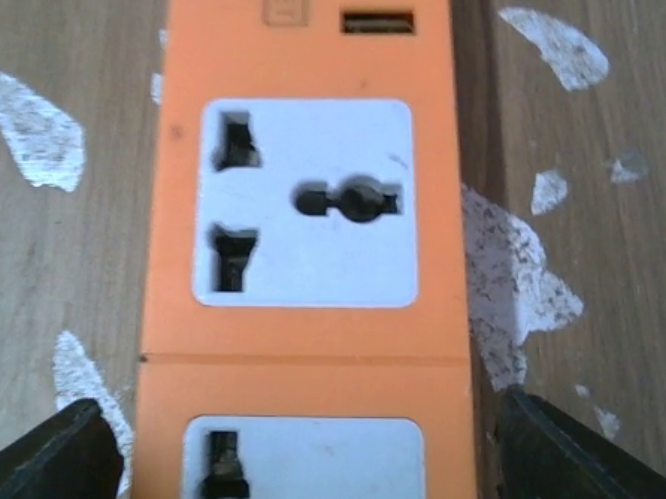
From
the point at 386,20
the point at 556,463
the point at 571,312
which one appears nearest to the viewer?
the point at 556,463

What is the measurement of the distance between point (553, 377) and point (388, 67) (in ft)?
0.224

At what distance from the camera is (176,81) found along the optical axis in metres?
0.095

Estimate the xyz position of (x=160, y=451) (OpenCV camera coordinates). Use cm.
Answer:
(-2.4, 2.9, 8.3)

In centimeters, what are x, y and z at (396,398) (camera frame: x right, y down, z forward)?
(0.9, 2.1, 8.6)

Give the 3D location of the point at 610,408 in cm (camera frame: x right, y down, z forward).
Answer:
(5.4, 3.1, 11.7)

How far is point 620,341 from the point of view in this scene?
4.73 inches

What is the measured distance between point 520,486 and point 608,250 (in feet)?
0.193

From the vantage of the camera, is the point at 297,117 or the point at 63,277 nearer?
the point at 297,117

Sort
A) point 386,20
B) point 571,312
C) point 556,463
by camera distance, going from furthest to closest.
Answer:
point 571,312 > point 386,20 > point 556,463

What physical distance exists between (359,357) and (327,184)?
1.08 inches

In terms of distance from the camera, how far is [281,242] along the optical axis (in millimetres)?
90

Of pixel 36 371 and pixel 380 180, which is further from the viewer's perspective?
pixel 36 371

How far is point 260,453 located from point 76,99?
89 mm

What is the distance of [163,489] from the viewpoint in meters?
0.082

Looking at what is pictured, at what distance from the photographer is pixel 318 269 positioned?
0.089 meters

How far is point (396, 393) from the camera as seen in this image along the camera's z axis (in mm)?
86

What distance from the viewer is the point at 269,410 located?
0.085 meters

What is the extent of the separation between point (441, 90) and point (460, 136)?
3.4cm

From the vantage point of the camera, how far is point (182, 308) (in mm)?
87

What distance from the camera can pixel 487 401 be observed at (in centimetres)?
11.6

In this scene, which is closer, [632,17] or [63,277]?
[63,277]

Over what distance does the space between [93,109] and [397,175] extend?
7.4 centimetres
